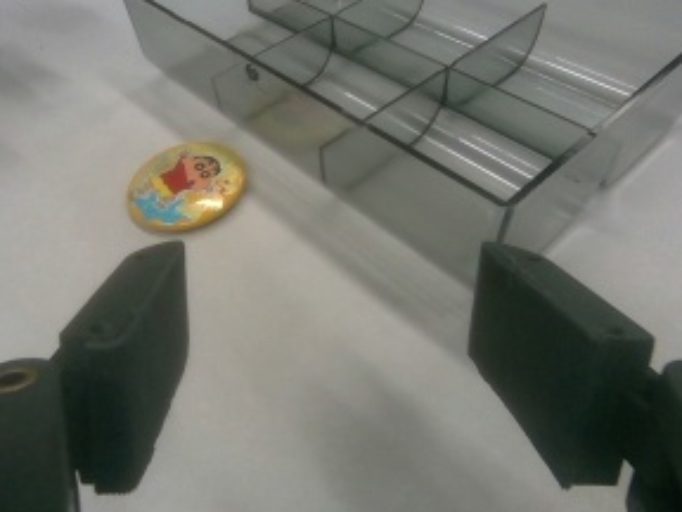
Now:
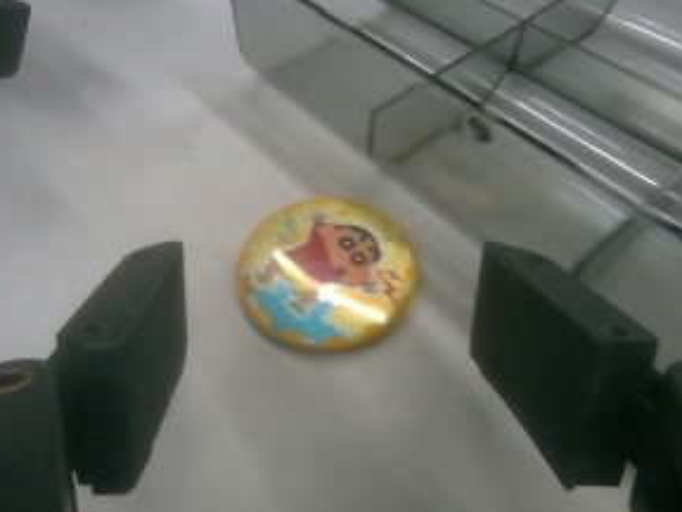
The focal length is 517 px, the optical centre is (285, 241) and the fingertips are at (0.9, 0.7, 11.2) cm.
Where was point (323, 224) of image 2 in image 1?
[186, 157]
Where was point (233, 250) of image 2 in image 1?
[127, 179]
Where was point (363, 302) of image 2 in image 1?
[204, 198]
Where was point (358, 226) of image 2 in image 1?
[209, 156]
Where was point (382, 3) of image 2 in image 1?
[256, 17]
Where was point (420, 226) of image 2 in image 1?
[258, 157]
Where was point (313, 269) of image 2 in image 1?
[175, 183]
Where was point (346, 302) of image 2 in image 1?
[193, 199]
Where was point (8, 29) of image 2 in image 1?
out of view
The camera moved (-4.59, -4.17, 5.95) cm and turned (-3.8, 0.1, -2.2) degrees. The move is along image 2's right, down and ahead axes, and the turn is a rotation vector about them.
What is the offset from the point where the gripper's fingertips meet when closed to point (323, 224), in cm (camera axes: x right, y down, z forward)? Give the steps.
Same point in image 1: (186, 157)
Lens distortion: small
Corrected for the turn = (186, 157) rotated by (3.8, -0.1, 2.2) degrees = (188, 118)
Shift in x = 188 − 323 = -135 px
Pixels from centre = 188 − 285 = -97 px
Depth = (focal length × move right − pixels from centre × move ahead) / shift = (517 × (-4.59) − (-97) × 5.95) / (-135) = (-2373.03 − (-577.15)) / (-135) = -1795.88 / (-135) = 13.3 cm
Right of the camera = (x − centre x) × depth / focal length = (323 − 285) × 13.3 / 517 = 1.0 cm
Down from the camera = (y − centre y) × depth / focal length = (224 − 241) × 13.3 / 517 = -0.4 cm
From the fingertips = (right, down, depth) − fingertips = (1.0, -0.4, 13.3) − (0.9, 0.7, 11.2) = (0.1, -1.1, 2.1) cm
Between the fingers? no
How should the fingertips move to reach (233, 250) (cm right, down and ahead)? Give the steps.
Same point in image 1: (127, 179)
Lens distortion: small
Corrected for the turn = (127, 179) rotated by (3.8, -0.1, 2.2) degrees = (128, 138)
Shift in y = 138 − 250 = -112 px
Pixels from centre = 138 − 241 = -103 px
Depth = (focal length × move down − pixels from centre × move ahead) / shift = (517 × (-4.17) − (-103) × 5.95) / (-112) = (-2155.89 − (-612.85)) / (-112) = -1543.04 / (-112) = 13.8 cm
Right of the camera = (x − centre x) × depth / focal length = (233 − 285) × 13.8 / 517 = -1.4 cm
Down from the camera = (y − centre y) × depth / focal length = (250 − 241) × 13.8 / 517 = 0.2 cm
From the fingertips = (right, down, depth) − fingertips = (-1.4, 0.2, 13.8) − (0.9, 0.7, 11.2) = (-2.3, -0.5, 2.6) cm
Between the fingers? no
